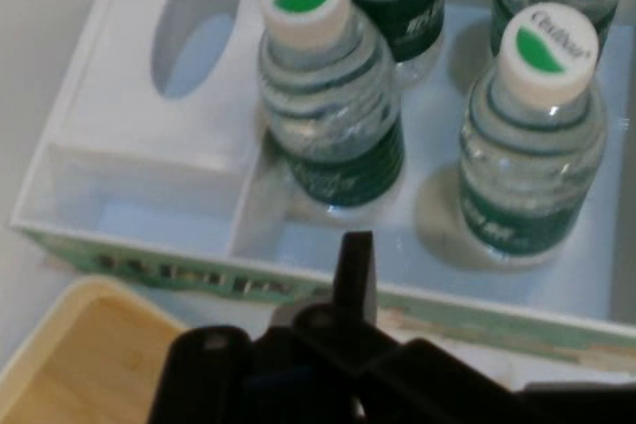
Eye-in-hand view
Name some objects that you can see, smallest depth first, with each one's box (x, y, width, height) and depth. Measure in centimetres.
- green object: [517, 27, 47, 47], 27.2 cm
- clear plastic water bottle: [459, 4, 147, 262], 29.5 cm
- green object: [460, 177, 122, 80], 36.9 cm
- green object: [282, 119, 123, 88], 38.9 cm

